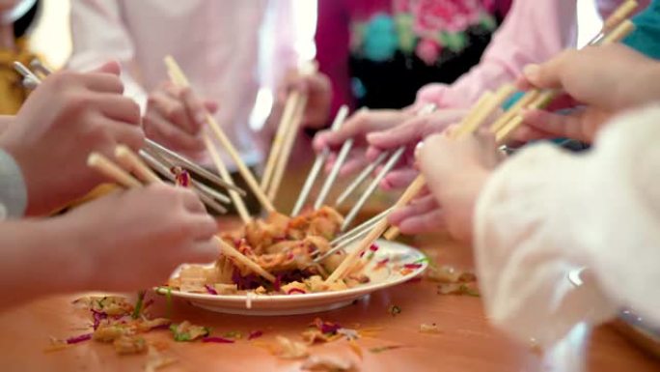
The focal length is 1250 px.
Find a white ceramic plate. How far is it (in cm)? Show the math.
Position in the image: (317, 298)
Edges: (161, 294), (427, 265)
Size in pixels = sqrt((427 - 161)**2 + (294 - 265)**2) = 268 px
True size ~ 25.1 cm
Depth = focal length * true size / size in pixels = 1250 * 25.1 / 268 = 117.1 cm
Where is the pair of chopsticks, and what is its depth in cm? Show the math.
Position in the image: (152, 152)
Edges: (13, 63), (230, 200)
Size in pixels = sqrt((230 - 13)**2 + (200 - 63)**2) = 257 px
True size ~ 24.5 cm
Depth = focal length * true size / size in pixels = 1250 * 24.5 / 257 = 119.2 cm
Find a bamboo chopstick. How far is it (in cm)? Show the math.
Position in the image: (135, 184)
Edges: (89, 157), (274, 280)
Size in pixels = sqrt((274 - 89)**2 + (280 - 157)**2) = 222 px
True size ~ 17.4 cm
Depth = focal length * true size / size in pixels = 1250 * 17.4 / 222 = 98.0 cm
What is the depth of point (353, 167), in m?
1.556
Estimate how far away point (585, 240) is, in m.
0.891
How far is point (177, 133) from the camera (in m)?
1.545
